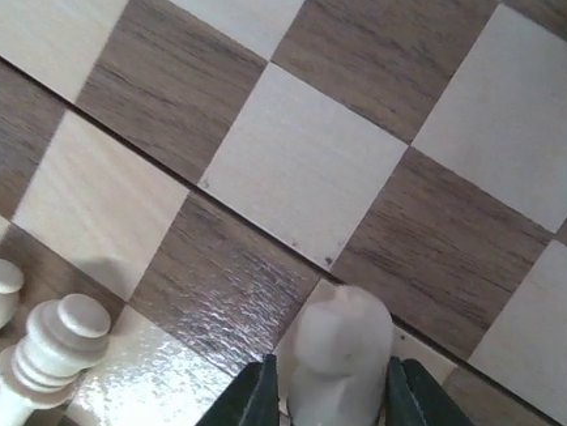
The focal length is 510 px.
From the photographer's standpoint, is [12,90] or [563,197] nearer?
[563,197]

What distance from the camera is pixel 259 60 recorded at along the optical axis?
97mm

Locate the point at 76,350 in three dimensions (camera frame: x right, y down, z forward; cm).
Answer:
(-3.8, 2.6, 9.7)

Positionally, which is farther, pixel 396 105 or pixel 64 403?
pixel 64 403

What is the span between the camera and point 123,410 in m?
0.111

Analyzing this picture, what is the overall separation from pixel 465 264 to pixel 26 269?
90 millimetres

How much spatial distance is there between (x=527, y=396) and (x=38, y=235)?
0.337ft

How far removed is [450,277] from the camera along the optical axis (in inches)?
3.66

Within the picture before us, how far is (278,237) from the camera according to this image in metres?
0.099

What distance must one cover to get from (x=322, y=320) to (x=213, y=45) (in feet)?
0.182

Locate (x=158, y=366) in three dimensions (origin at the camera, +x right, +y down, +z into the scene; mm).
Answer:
(-26, 32, 108)

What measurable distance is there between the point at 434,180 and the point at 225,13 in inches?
1.98

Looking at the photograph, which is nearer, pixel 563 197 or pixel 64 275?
pixel 563 197

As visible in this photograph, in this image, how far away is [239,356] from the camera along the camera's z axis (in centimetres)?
10.3

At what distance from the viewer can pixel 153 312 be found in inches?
4.19

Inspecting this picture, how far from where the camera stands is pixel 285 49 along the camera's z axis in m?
0.096

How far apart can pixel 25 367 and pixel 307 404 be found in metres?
0.053

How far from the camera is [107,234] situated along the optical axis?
0.351ft

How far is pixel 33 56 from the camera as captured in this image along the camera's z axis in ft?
0.349

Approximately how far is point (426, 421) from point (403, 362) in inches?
0.81

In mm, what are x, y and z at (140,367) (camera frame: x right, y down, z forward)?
(-30, 32, 109)
